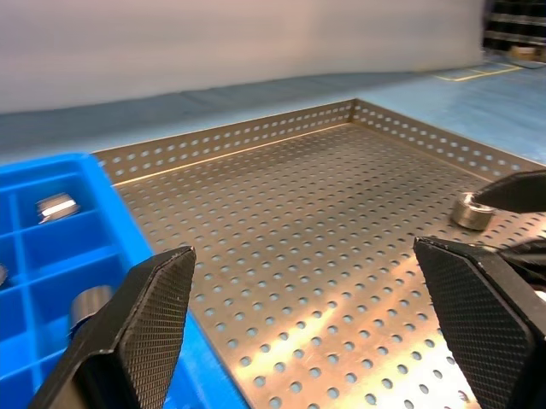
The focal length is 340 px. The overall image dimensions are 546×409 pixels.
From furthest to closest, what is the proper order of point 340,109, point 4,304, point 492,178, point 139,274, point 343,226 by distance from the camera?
point 340,109
point 492,178
point 343,226
point 4,304
point 139,274

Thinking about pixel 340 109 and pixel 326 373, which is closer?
pixel 326 373

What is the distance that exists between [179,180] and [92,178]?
0.434 feet

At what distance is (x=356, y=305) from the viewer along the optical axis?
243 millimetres

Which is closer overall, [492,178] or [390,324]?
[390,324]

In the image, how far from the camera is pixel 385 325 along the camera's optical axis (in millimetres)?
229

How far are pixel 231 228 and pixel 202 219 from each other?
0.031 metres

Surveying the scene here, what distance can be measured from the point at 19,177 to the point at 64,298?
0.110m

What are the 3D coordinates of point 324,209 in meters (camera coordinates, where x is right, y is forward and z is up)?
(0.052, 0.339, -0.006)

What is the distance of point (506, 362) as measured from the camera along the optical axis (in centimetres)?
6.4

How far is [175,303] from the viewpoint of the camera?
87 mm

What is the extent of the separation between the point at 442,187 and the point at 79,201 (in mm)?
383

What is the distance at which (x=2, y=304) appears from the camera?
7.45 inches

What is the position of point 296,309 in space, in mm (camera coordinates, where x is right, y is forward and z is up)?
(16, 236, -75)

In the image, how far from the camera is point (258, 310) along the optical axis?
23.3 centimetres

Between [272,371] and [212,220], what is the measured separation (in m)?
0.154

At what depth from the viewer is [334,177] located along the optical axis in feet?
1.301

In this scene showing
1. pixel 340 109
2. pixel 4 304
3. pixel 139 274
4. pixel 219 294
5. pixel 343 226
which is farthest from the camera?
pixel 340 109

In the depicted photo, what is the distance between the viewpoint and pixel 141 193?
1.134 feet

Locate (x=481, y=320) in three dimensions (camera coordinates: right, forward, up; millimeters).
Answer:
(45, 71, -25)

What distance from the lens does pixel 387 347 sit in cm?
21.5

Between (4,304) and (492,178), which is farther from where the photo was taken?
(492,178)

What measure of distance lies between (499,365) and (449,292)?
22mm
